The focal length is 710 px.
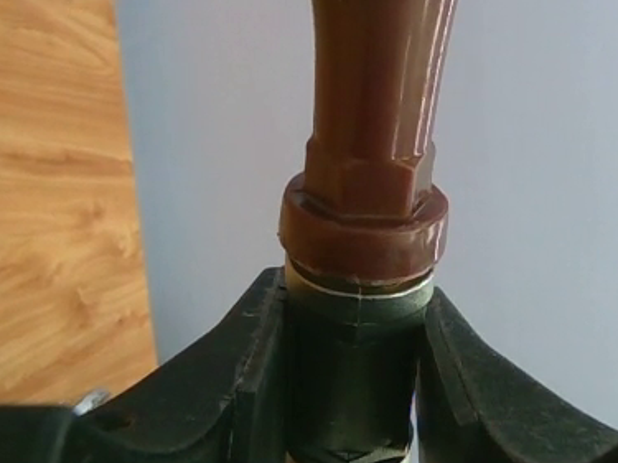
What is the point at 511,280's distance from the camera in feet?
2.818

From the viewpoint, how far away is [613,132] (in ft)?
2.701

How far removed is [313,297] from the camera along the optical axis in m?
0.110

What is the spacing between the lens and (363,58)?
93mm

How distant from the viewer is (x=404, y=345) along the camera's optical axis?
0.374ft

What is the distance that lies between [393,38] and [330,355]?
0.165 ft

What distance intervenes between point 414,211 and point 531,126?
0.787m

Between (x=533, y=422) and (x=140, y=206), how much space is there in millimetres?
898

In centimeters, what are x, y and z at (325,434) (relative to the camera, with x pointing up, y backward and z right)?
(-3.4, -12.2, 0.3)

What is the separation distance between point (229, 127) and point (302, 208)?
2.694 ft

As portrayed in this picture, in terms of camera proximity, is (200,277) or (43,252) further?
(200,277)

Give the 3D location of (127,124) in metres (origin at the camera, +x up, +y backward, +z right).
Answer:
(0.126, -0.846, -0.211)

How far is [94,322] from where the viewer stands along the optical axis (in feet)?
2.383

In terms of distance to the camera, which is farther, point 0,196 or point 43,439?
point 0,196

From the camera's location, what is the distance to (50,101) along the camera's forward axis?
0.684 m

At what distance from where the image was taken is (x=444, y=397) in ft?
0.283

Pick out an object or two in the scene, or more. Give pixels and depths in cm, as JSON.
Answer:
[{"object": "brown faucet", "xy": [381, 15], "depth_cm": 9.0}]

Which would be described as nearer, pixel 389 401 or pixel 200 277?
pixel 389 401
